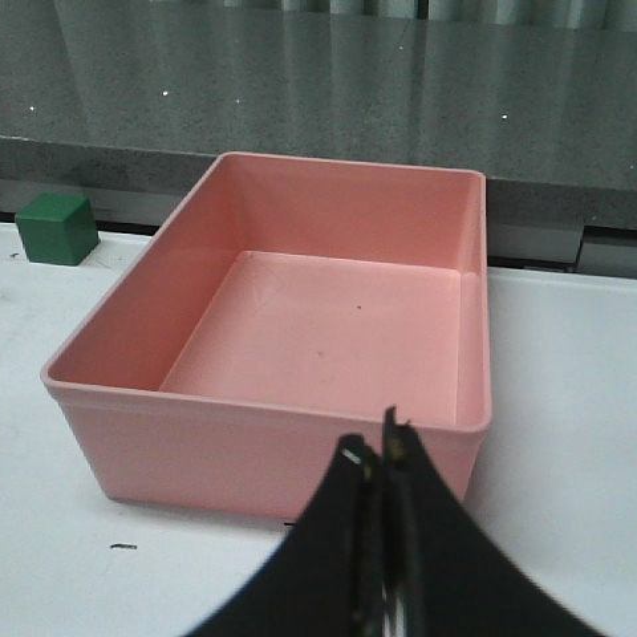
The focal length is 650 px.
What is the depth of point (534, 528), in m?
0.40
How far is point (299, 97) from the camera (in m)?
0.76
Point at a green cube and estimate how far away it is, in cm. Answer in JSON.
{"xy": [57, 228], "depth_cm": 59.8}
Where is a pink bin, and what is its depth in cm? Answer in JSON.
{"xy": [308, 295], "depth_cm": 58.7}
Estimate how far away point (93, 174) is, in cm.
63.9
